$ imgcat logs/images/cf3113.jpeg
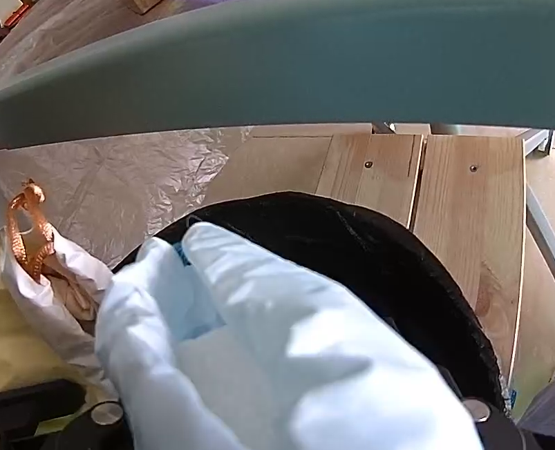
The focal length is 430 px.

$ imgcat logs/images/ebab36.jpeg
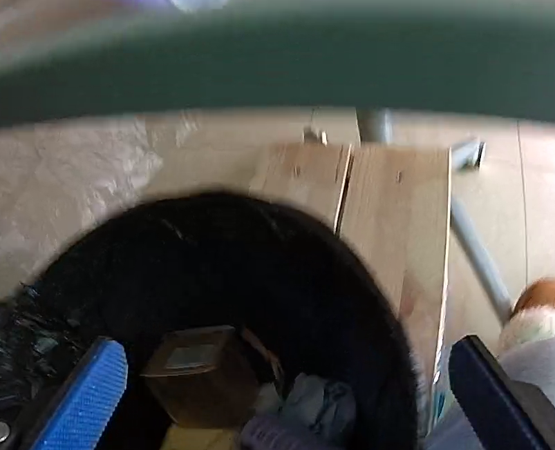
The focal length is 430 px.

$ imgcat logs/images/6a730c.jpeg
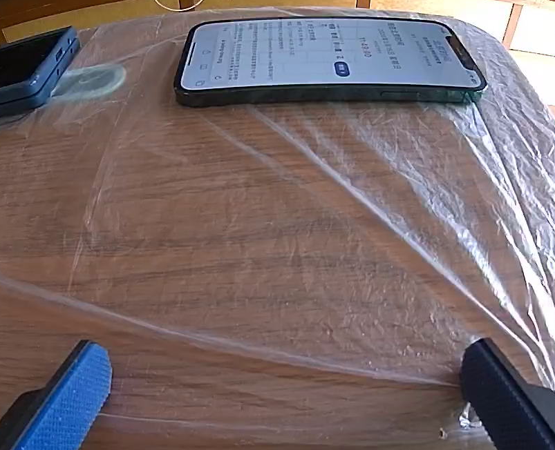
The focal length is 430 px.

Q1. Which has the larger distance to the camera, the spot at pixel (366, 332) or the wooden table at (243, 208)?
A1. wooden table at (243, 208)

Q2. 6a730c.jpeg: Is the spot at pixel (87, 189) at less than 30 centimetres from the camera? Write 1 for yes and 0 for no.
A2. 1

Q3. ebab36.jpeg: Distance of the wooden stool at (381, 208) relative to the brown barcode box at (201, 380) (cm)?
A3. 29.3

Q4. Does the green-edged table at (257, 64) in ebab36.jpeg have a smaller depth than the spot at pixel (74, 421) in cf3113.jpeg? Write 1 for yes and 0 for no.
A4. 0

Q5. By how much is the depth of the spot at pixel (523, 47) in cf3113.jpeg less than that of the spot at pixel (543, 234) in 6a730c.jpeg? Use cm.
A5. 6.2

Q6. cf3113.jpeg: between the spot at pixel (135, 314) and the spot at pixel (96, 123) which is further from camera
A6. spot at pixel (96, 123)

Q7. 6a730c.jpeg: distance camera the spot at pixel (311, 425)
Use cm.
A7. 10.3

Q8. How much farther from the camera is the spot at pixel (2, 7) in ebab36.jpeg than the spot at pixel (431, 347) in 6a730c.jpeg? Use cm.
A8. 17.4

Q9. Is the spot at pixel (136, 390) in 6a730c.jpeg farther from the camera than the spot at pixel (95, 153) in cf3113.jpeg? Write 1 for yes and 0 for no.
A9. 0

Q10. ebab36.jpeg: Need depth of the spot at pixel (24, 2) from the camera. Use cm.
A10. 26.1

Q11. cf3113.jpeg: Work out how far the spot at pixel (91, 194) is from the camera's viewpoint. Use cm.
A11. 48.3

